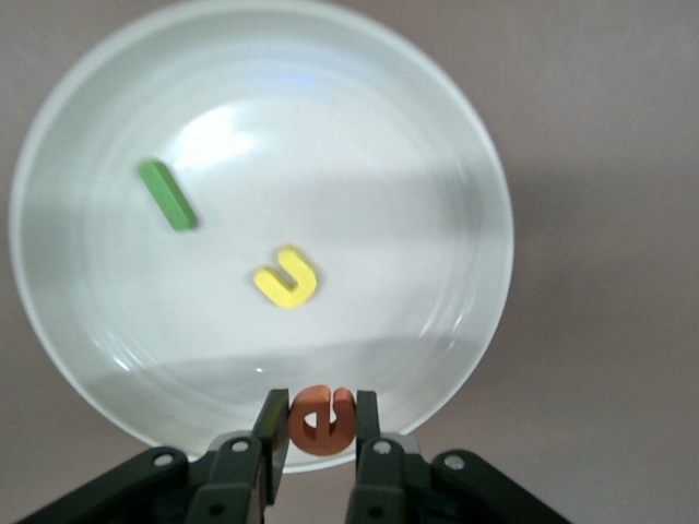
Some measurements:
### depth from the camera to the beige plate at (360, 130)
178 millimeters

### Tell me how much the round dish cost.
Can't tell from the photo.

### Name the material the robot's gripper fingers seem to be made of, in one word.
Plastic

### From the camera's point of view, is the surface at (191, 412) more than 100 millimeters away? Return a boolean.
true

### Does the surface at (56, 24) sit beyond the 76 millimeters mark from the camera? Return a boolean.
true

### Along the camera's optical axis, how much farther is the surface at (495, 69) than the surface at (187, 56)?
25 millimeters

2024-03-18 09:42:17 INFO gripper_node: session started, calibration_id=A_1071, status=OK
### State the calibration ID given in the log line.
The calibration ID is A_1071.

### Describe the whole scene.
A black two-fingered gripper holds an orange-brown piece shaped like a letter e at the edge of a round white dish. Inside the dish are a green bar-shaped piece and a yellow curved piece. The dish sits on a plain grey-brown surface.

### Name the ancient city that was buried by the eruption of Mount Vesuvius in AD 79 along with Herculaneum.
Pompeii

